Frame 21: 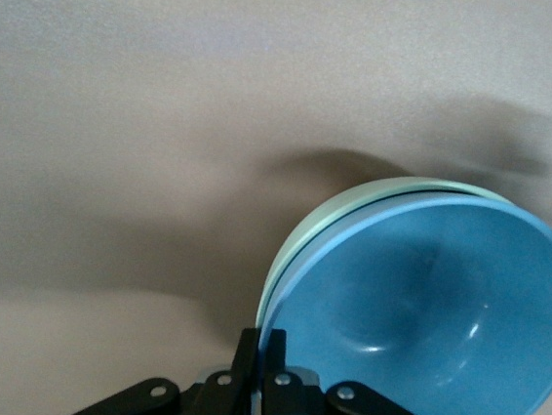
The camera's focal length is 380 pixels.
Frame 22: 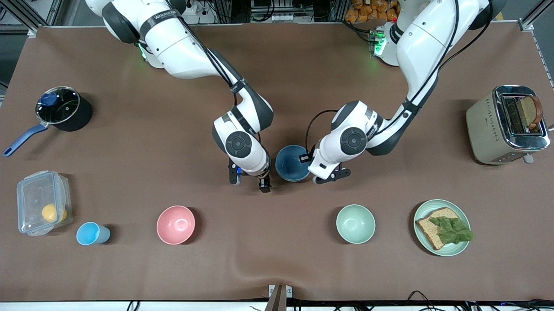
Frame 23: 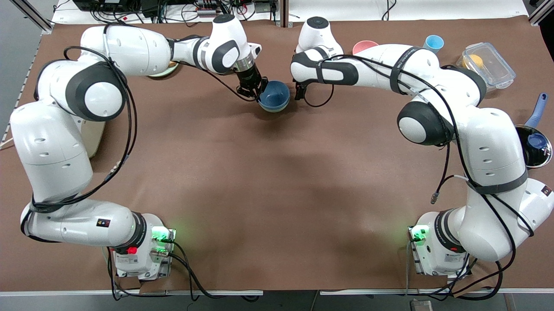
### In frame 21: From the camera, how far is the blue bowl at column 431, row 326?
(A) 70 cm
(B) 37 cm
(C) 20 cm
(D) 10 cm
(C) 20 cm

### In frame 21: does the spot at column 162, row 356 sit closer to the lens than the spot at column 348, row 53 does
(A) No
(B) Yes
(A) No

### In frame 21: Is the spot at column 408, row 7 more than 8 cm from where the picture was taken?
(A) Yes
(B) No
(A) Yes

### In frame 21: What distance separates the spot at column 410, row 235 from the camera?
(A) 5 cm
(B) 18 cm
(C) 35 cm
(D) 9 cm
(B) 18 cm

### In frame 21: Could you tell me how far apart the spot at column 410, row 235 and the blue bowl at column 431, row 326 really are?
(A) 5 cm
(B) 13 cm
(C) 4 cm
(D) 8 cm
(A) 5 cm

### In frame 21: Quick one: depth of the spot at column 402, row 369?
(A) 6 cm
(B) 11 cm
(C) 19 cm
(C) 19 cm

